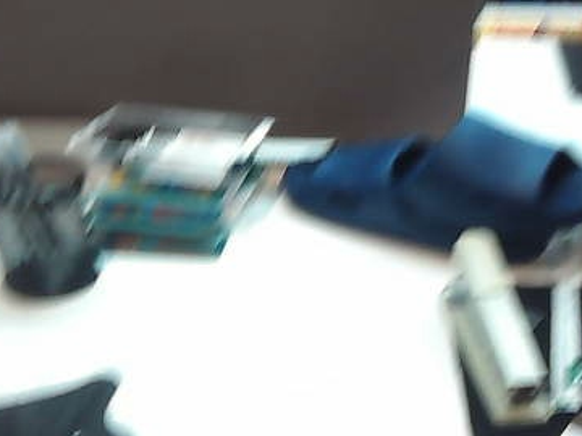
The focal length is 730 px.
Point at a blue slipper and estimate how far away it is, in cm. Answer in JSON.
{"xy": [414, 189], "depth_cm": 65.8}
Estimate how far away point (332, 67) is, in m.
0.787
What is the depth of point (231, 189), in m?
0.715
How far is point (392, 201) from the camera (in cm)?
67.3
